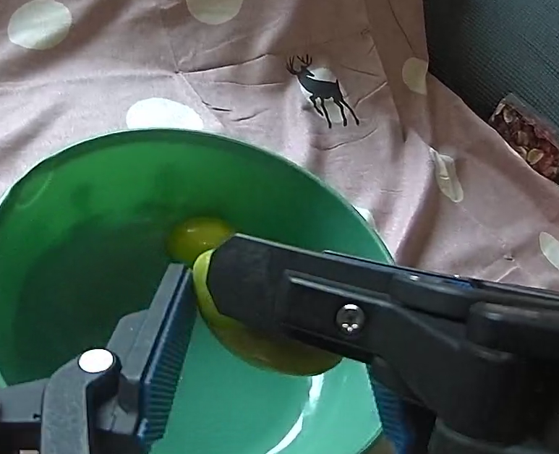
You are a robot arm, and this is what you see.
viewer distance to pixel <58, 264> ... 22.9 cm
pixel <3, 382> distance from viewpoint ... 12.5 cm
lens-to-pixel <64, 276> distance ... 22.9 cm
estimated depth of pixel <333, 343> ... 7.4 cm
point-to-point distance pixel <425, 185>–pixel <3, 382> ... 38.6 cm
